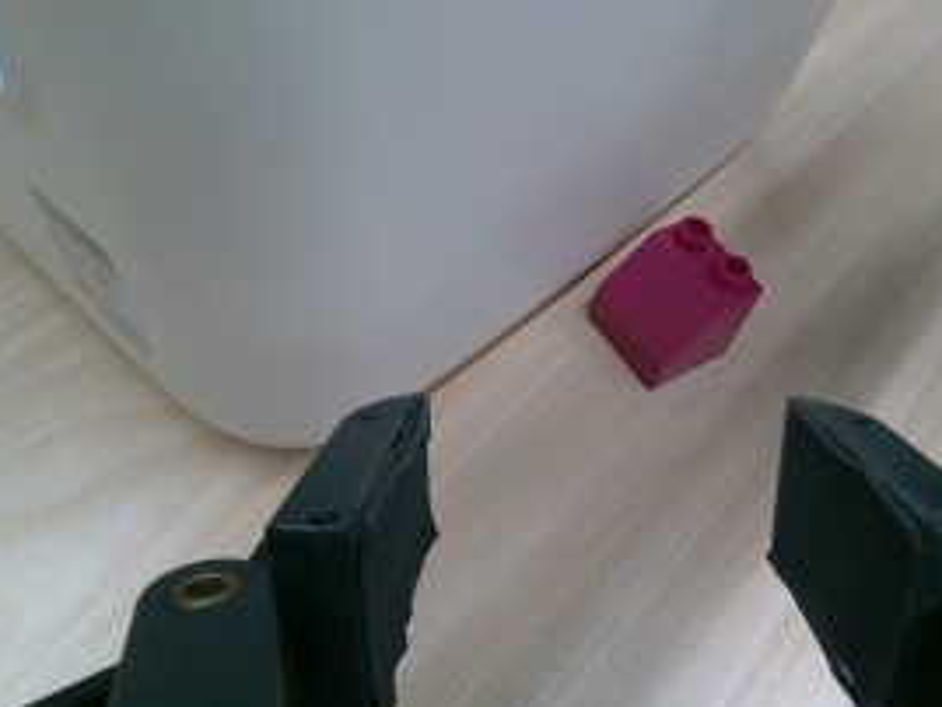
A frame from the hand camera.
The small printed label is the target. Which way does the small magenta sloped brick located at <674, 302> have to move in the image to reach it, right or left?
left

In this gripper camera view, is the small magenta sloped brick located at <674, 302> too wide to fit between fingers that open to 2.2 cm? True or false?
true

